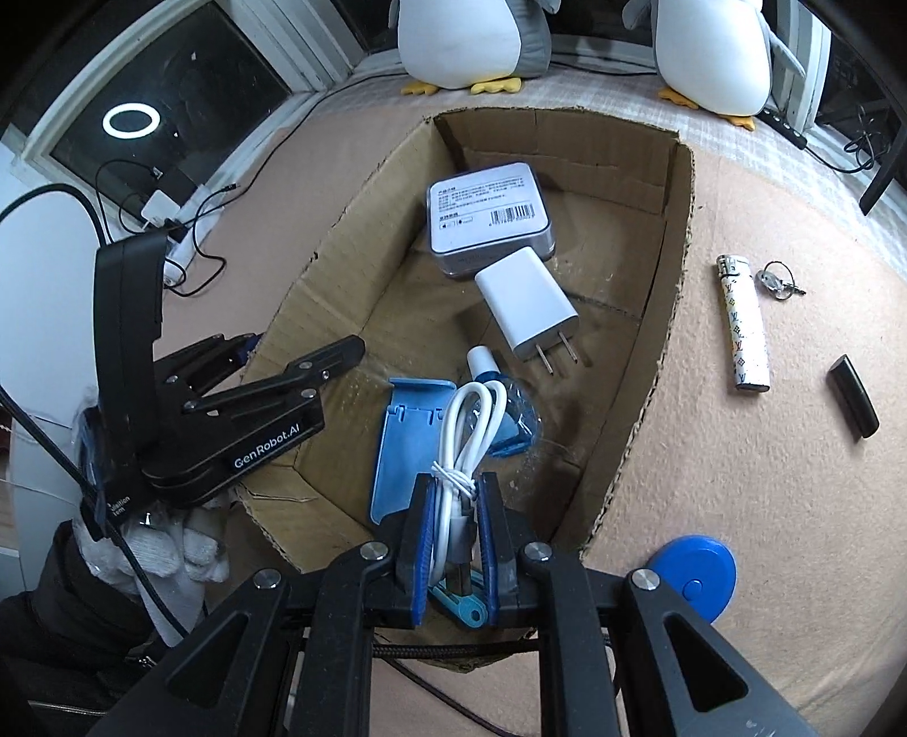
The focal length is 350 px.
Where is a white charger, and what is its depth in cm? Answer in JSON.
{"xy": [528, 304], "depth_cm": 15.6}
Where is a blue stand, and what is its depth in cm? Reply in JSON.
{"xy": [406, 448], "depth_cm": 17.3}
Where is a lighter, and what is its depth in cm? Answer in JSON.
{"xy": [743, 335], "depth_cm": 13.5}
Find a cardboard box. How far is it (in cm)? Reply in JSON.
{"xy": [652, 363], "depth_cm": 10.4}
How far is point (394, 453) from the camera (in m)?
0.174
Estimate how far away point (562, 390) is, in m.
0.165
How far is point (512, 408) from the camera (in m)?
0.156
